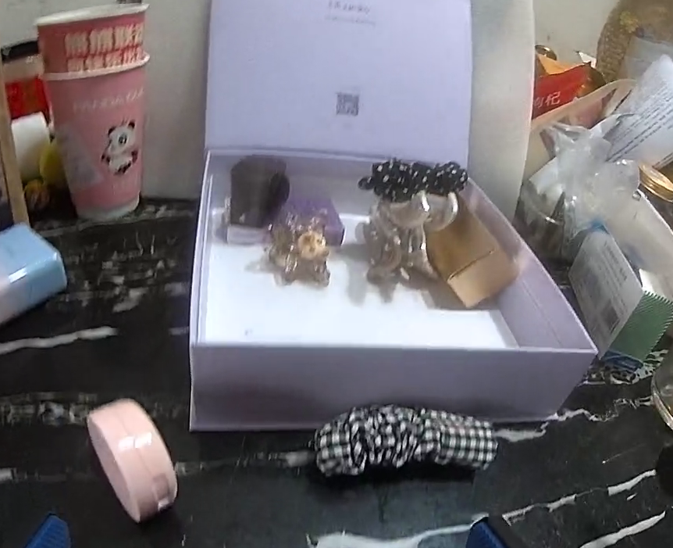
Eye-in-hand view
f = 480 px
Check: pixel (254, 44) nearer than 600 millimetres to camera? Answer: yes
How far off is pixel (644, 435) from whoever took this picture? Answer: 282 millimetres
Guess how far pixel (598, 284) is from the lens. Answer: 366 millimetres
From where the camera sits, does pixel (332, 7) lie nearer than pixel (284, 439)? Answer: no
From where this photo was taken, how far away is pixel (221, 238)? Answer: 365 millimetres
